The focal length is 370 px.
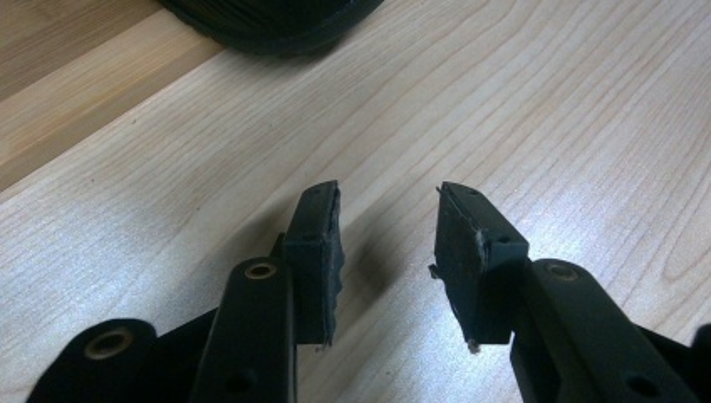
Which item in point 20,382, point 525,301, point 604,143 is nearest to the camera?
point 525,301

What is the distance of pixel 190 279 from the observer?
0.390 ft

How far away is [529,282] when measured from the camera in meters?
0.069

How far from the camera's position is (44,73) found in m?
0.128

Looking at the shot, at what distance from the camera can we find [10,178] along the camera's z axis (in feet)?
0.391

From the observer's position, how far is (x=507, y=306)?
0.075 meters

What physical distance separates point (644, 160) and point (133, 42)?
0.201 m

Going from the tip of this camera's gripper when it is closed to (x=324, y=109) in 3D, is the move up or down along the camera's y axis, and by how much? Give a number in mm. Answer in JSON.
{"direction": "up", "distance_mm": 42}

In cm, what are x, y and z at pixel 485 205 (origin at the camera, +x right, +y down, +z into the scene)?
(3.0, 0.1, 8.4)

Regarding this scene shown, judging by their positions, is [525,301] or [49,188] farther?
[49,188]

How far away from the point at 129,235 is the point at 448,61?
136 mm

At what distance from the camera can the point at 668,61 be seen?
0.528 ft

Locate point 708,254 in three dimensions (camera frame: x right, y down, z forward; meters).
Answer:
(0.135, 0.020, 0.139)

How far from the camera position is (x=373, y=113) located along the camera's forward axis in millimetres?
141

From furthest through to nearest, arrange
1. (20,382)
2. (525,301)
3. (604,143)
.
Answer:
(604,143)
(20,382)
(525,301)

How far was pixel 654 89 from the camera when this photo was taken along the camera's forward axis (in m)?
0.156

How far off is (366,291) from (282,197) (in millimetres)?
44

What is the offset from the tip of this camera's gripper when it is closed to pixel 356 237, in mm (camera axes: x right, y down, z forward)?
(-9, 5, 14)

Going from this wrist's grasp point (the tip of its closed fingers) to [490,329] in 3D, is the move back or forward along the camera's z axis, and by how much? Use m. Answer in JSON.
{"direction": "back", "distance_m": 0.036}

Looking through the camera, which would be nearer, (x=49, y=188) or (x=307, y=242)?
(x=307, y=242)

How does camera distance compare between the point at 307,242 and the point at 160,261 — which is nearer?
the point at 307,242

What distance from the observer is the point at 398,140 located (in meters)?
0.139

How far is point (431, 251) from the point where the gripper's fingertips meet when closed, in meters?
0.025

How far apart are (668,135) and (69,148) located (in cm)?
23.2

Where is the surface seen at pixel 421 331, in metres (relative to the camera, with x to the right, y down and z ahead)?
(0.022, 0.043, 0.121)

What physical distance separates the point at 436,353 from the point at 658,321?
0.083m

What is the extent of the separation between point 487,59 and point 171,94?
0.126 m
